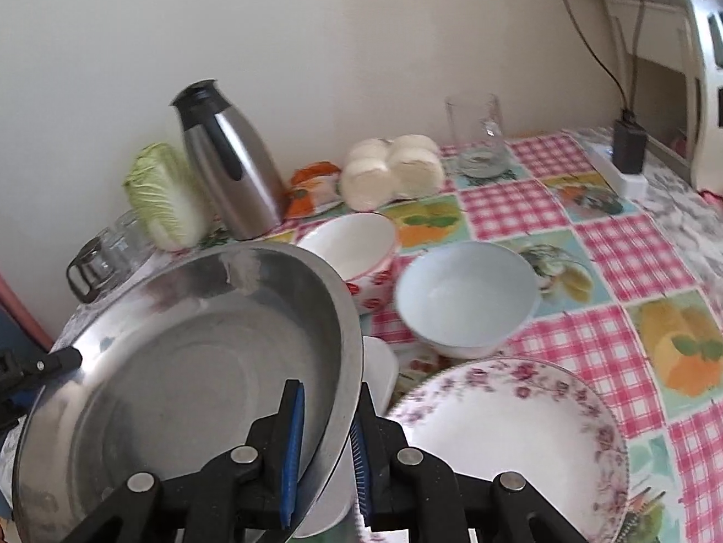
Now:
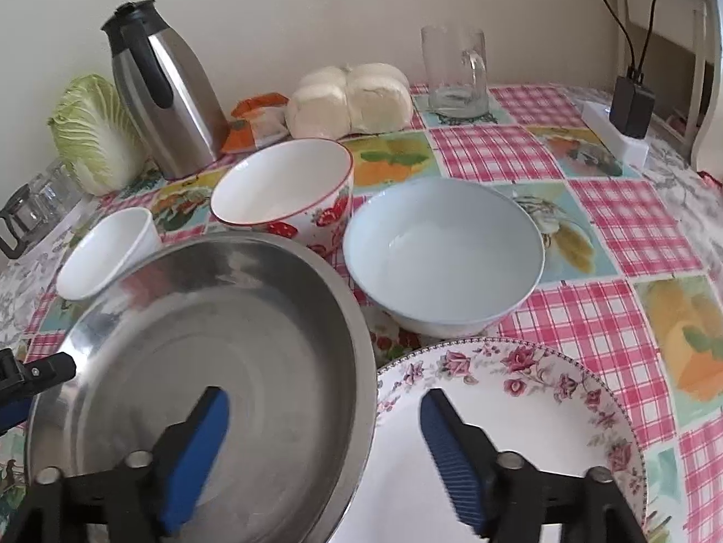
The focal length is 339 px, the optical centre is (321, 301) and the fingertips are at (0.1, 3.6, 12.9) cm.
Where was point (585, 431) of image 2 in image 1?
[578, 421]
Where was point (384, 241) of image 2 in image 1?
[425, 292]
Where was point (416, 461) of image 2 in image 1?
[451, 447]
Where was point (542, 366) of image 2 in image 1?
[541, 375]
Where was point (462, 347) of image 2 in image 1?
[481, 364]
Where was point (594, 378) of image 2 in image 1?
[581, 380]
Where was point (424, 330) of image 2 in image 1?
[454, 354]
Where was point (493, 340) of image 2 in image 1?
[503, 358]
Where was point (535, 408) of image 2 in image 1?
[539, 406]
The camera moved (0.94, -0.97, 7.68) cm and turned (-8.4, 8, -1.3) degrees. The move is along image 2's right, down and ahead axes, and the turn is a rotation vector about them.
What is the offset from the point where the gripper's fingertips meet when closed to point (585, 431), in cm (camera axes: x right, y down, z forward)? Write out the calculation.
Match in image 1: (578, 421)
Lens distortion: large, but it mostly cancels out here
With the camera's turn undone = (578, 421) rotated by (8.4, -8, 1.3) degrees = (500, 364)
Parallax in x = 500 - 585 = -85 px
Pixels from centre = 500 - 321 = 179 px
Depth = (focal length × move right - pixels from centre × move ahead) / parallax = (339 × 0.94 - 179 × 7.68) / (-85) = (318.66 - 1374.72) / (-85) = -1056.06 / (-85) = 12.4 cm
Right of the camera ≈ 13.5 cm
Down from the camera ≈ 6.6 cm
From the fingertips = (right, down, depth) - fingertips = (13.5, 6.6, 12.4) - (0.1, 3.6, 12.9) = (13.4, 3.0, -0.5) cm
Between the fingers? no
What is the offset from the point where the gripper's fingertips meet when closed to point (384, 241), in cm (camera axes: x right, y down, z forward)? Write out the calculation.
Match in image 1: (425, 292)
Lens distortion: small
With the camera's turn undone = (425, 292) rotated by (8.4, -8, 1.3) degrees = (377, 245)
Parallax in x = 377 - 384 = -7 px, too small to triangulate
Depth ≈ 21.0 cm
Right of the camera = (x - centre x) × depth / focal length = (384 - 321) × 21.0 / 339 = 3.9 cm
Down from the camera = (y - centre y) × depth / focal length = (241 - 301) × 21.0 / 339 = -3.7 cm
From the fingertips = (right, down, depth) - fingertips = (3.9, -3.7, 21.0) - (0.1, 3.6, 12.9) = (3.8, -7.3, 8.1) cm
Between the fingers? no
